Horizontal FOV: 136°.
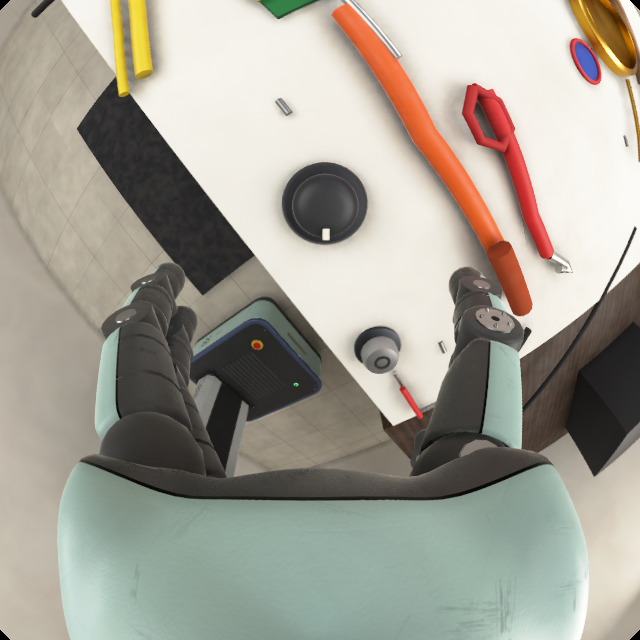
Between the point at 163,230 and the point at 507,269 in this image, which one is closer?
the point at 507,269

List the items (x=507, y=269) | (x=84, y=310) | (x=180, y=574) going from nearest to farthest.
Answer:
(x=180, y=574) < (x=507, y=269) < (x=84, y=310)

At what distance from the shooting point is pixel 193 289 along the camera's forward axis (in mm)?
1224

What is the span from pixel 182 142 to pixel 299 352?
967 millimetres

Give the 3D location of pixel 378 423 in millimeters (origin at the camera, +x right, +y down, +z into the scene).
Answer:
(414, 733, 1778)

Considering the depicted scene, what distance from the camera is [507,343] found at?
0.077 metres

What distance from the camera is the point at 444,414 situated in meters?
0.063

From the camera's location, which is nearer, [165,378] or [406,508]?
[406,508]

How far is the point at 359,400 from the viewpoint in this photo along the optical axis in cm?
163.9

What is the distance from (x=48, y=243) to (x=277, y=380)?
5.542ft

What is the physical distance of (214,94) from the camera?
0.239 meters

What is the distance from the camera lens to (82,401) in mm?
1050

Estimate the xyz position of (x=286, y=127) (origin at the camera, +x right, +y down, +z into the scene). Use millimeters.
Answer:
(-41, -238, 271)

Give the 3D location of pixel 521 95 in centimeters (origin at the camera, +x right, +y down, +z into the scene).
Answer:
(30.1, -33.6, 21.7)

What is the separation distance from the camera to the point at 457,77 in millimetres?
221

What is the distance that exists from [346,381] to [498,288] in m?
1.481

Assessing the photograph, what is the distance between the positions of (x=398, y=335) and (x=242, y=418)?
98.3cm

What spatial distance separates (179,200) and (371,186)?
3.321 feet

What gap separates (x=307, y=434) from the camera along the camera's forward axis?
1.831m

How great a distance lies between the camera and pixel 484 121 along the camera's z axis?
252 mm

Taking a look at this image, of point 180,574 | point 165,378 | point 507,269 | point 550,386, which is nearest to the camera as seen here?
point 180,574

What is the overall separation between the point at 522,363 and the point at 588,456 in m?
0.710
